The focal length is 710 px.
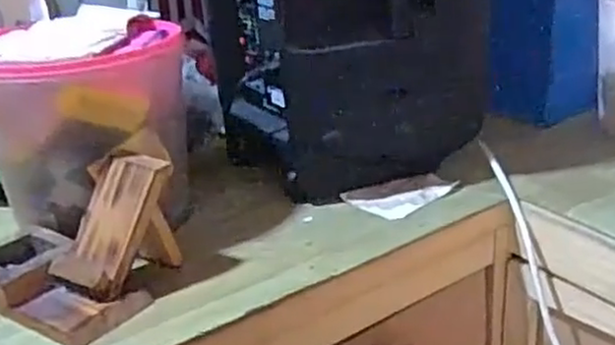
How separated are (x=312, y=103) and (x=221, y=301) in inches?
11.29

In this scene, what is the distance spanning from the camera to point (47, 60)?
76.1 centimetres

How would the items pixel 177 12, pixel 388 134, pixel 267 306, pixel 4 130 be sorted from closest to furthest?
pixel 267 306, pixel 4 130, pixel 388 134, pixel 177 12

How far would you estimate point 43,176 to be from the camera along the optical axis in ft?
2.743

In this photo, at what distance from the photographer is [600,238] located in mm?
817

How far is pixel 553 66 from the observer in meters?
1.113

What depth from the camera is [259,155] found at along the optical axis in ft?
3.374

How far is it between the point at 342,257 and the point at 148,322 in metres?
0.225

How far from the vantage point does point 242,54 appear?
1.008 meters

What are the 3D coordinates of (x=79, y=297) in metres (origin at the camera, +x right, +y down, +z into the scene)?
(-0.234, 0.129, 0.751)

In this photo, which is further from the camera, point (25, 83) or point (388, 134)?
point (388, 134)

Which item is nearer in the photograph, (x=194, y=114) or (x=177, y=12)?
(x=194, y=114)

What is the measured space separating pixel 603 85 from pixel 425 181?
356 millimetres

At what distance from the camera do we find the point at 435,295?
0.920 metres

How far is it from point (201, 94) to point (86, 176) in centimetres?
28.9

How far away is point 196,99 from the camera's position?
1.084 metres

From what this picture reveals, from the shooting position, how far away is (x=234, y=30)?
3.300 feet

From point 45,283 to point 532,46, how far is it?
781 mm

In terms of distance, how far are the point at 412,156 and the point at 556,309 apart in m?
0.288

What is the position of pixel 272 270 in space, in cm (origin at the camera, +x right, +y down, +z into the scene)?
(-4.0, 11.3, 81.6)

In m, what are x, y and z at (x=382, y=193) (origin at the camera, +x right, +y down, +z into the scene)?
(0.105, 0.029, 0.987)

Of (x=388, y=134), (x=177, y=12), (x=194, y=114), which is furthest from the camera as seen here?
(x=177, y=12)
